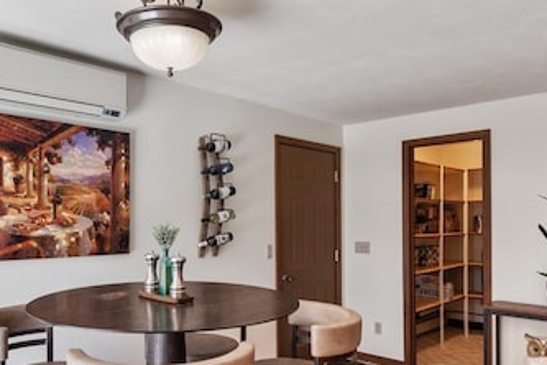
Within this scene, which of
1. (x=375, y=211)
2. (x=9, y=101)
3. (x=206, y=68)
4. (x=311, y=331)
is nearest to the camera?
(x=311, y=331)

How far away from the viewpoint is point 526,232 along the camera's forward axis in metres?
3.98

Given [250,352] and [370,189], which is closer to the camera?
[250,352]

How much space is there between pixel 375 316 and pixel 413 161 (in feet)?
4.77

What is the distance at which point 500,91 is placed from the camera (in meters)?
3.89

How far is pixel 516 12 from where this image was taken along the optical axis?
2.48m

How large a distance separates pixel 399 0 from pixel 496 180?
2351mm

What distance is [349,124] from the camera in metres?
4.92

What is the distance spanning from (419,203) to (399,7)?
3.46 metres

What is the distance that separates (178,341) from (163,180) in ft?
5.48

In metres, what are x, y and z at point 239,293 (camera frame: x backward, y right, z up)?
(-2.01, -0.15, -0.46)

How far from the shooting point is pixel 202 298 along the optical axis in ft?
6.13

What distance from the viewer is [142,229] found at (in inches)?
119

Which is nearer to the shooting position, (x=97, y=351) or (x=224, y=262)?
(x=97, y=351)

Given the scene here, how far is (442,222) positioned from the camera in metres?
5.73

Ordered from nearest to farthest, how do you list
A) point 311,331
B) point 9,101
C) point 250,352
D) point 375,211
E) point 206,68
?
point 250,352, point 311,331, point 9,101, point 206,68, point 375,211

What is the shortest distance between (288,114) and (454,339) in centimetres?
325

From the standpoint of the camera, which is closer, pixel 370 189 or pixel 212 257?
pixel 212 257

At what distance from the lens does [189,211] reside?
11.0 ft

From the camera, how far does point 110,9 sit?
2.18 meters

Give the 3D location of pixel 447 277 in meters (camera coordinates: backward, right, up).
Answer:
(-6.04, 2.02, -1.14)

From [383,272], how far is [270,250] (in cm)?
127

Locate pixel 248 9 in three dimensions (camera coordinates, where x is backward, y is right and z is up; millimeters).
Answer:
(-2268, -124, 759)
